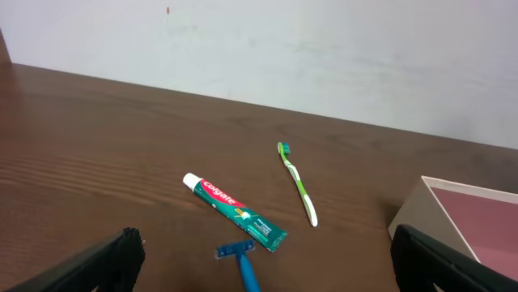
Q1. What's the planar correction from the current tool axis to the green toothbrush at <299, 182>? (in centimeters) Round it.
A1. right 5, then down 14

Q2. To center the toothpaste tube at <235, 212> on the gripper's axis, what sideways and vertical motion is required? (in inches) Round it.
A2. left 1, then down 5

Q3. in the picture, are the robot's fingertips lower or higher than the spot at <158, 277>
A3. higher

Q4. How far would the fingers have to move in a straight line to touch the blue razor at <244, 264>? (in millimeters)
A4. 174

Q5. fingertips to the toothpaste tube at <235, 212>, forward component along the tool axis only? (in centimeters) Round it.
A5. 17

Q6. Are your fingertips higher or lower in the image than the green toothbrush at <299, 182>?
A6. lower

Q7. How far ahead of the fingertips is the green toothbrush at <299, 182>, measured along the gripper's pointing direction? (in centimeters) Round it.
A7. 25

